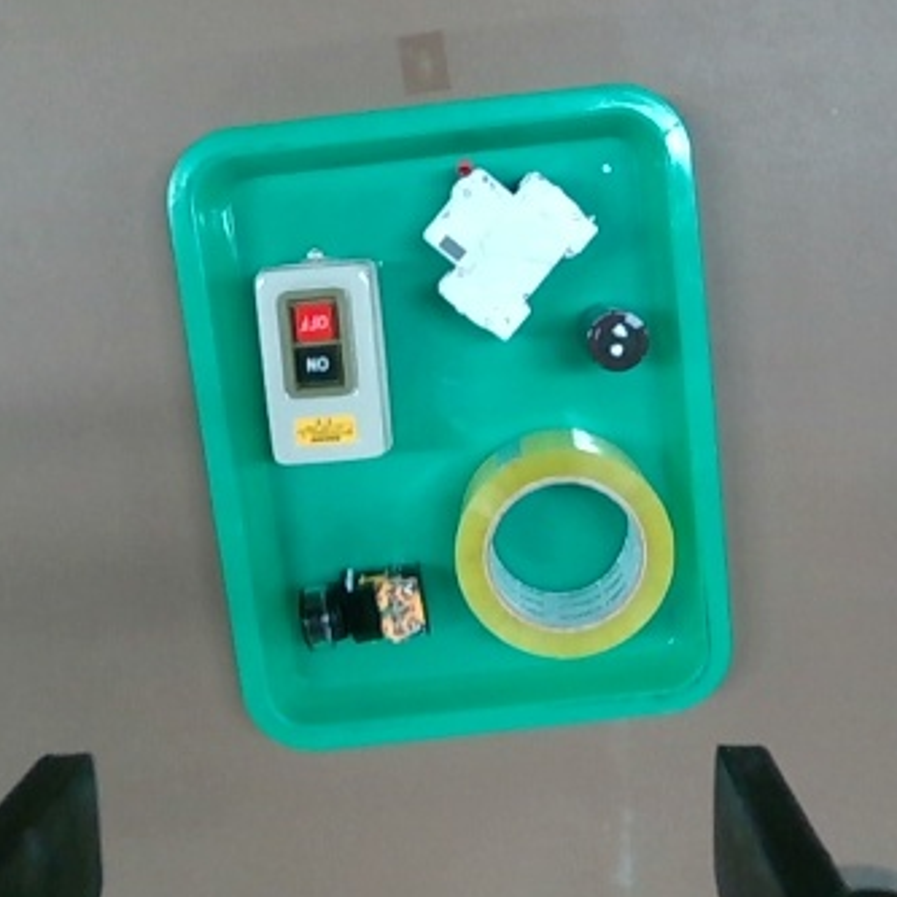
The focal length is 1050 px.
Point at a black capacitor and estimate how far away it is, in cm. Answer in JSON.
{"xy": [615, 335], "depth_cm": 51.1}
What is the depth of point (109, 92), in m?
0.542
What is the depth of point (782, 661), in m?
0.591
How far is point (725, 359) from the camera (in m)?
0.565
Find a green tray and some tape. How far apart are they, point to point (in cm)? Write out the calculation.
Green tray: at (351, 187), depth ≈ 54.7 cm
Tape: at (542, 620), depth ≈ 54.3 cm
Offset in the image plane ≈ 24.7 cm
Depth offset = 54.7 - 54.3 = 0.4 cm
Total distance = √(offset in the image plane² + depth offset²) = √(24.7² + 0.4²) = 24.7 cm
